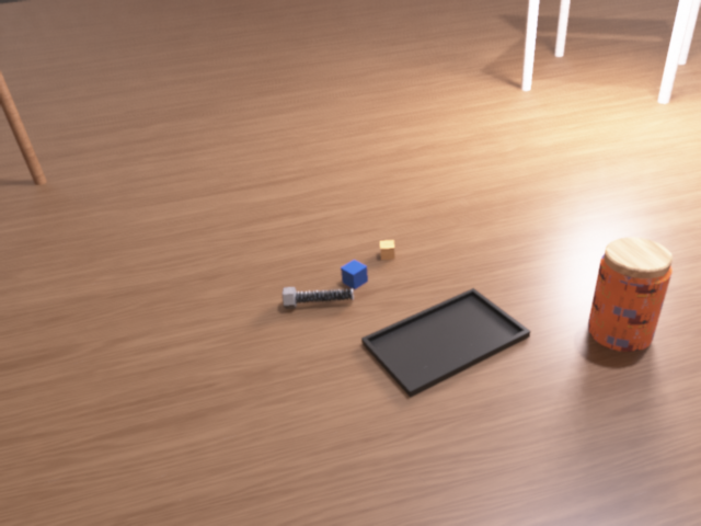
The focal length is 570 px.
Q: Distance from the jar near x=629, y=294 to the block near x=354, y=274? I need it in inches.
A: 16.3 inches
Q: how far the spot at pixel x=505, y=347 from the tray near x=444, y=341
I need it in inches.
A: 3.5 inches
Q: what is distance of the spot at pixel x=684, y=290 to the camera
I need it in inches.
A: 35.5 inches
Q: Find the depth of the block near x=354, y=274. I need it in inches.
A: 37.7 inches
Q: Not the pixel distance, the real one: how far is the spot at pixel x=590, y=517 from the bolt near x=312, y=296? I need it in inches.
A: 19.8 inches
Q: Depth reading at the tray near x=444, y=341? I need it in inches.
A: 33.3 inches
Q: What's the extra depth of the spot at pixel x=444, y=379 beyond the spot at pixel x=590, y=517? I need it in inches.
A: 7.0 inches
